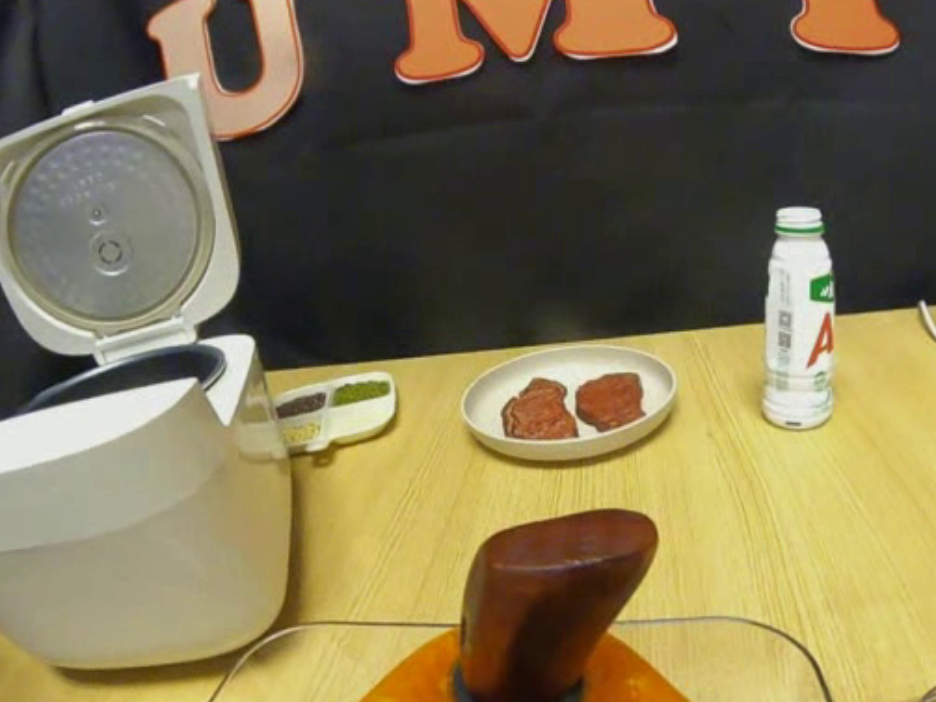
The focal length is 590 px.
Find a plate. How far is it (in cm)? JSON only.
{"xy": [585, 360], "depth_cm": 63.4}
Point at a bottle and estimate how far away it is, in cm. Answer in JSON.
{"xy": [799, 304], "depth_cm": 41.7}
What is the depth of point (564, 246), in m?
0.760
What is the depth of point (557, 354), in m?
0.640
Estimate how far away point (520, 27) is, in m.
0.643
